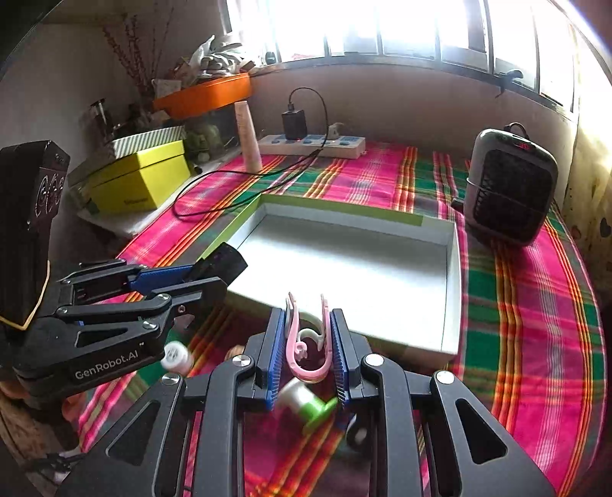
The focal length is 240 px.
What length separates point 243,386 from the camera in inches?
2.73

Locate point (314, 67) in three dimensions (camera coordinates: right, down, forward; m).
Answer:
(0.025, -0.482, 0.460)

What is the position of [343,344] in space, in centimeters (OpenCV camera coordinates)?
(1.6, 3.5, 8.8)

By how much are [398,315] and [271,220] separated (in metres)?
0.20

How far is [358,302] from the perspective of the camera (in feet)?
0.67

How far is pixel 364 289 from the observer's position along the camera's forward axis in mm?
212

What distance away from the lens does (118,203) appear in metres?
0.42

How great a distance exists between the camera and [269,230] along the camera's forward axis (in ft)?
0.95

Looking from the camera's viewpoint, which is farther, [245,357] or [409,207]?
[409,207]

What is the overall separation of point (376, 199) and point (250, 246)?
0.599 feet

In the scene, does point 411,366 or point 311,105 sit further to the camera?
point 311,105

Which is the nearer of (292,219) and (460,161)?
(292,219)

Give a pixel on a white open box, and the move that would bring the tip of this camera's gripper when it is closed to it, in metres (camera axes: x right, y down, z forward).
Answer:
[451,267], offset (0.139, -0.025, 0.063)

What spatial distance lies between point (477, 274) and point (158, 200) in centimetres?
54.5

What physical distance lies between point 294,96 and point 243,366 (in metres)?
0.66

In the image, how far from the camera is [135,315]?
0.297ft

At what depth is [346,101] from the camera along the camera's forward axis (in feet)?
1.61

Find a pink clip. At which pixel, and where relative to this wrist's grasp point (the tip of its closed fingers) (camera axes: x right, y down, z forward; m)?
[306, 344], offset (0.000, 0.006, -0.022)

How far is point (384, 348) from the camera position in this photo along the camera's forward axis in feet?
0.48
